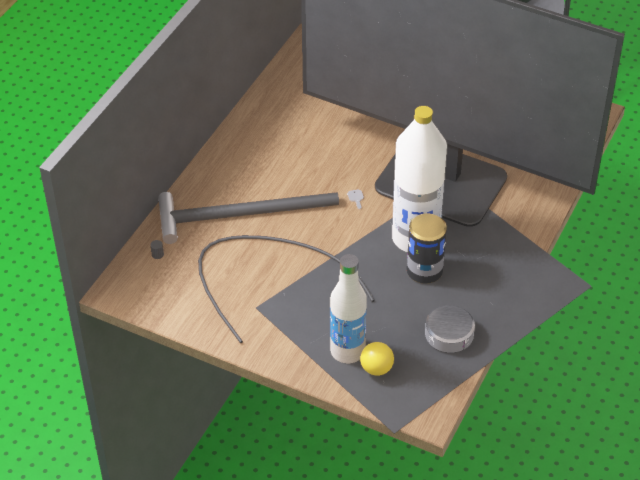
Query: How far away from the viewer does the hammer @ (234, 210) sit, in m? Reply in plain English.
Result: The hammer @ (234, 210) is at a depth of 2.78 m.
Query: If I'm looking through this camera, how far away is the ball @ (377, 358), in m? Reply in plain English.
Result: From where the picture was taken, the ball @ (377, 358) is about 2.50 m away.
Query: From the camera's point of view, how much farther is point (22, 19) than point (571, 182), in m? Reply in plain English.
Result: The depth gap between point (571, 182) and the farther point (22, 19) is 1.85 m.
